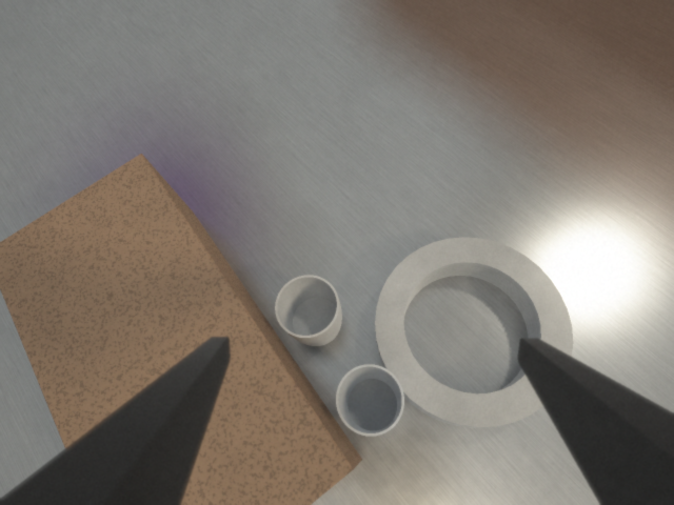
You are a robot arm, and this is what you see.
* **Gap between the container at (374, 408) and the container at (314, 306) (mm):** 27
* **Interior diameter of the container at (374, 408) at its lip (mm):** 31
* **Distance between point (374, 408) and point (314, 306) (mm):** 74
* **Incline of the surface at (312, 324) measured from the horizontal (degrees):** 0
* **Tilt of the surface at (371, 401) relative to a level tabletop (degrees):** 0
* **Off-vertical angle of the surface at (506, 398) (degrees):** 90
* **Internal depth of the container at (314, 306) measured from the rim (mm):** 36
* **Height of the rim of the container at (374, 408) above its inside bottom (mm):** 41
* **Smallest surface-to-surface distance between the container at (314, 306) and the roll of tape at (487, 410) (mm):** 20
